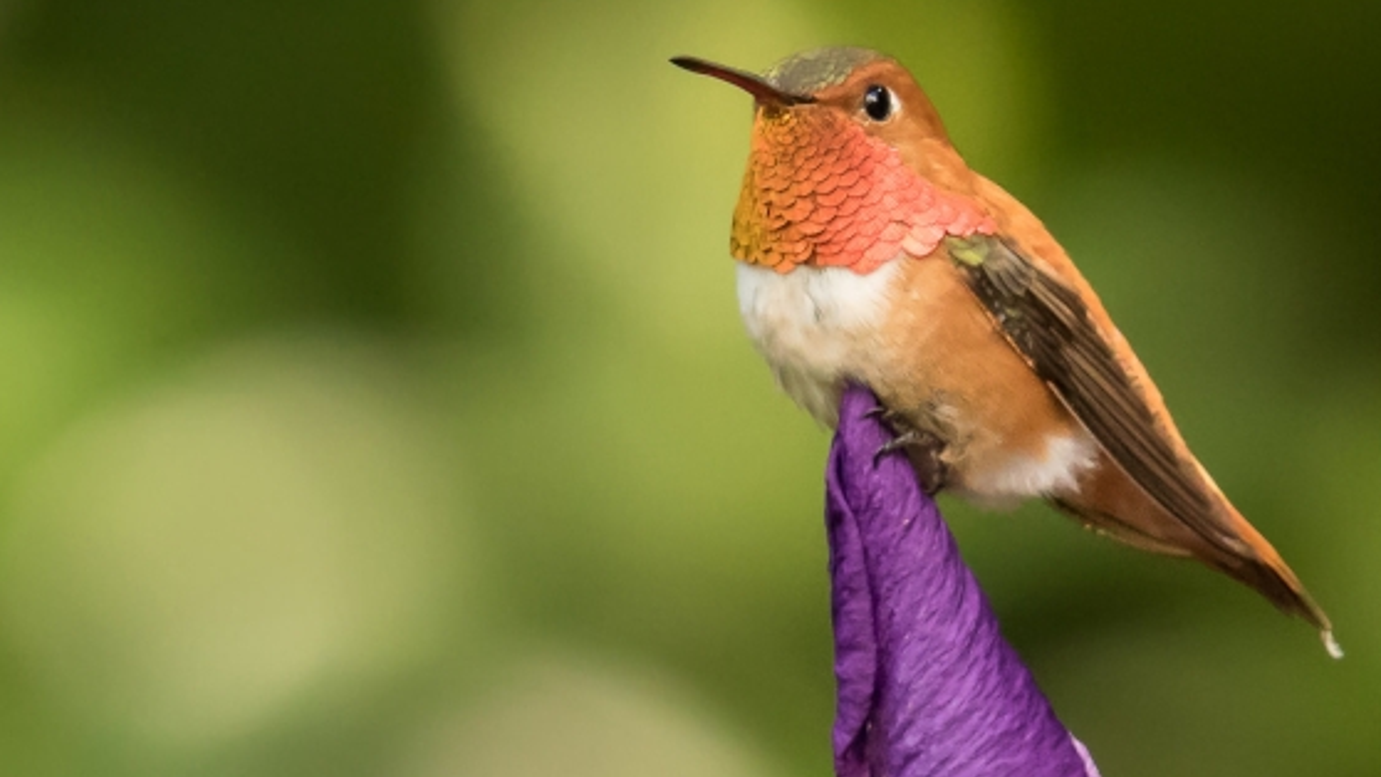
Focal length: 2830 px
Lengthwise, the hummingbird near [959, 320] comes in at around 85 mm.
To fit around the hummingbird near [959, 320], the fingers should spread 27 mm.
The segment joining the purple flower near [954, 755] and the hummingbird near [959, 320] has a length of 57 mm.
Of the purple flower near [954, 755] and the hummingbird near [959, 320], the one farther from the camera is the hummingbird.
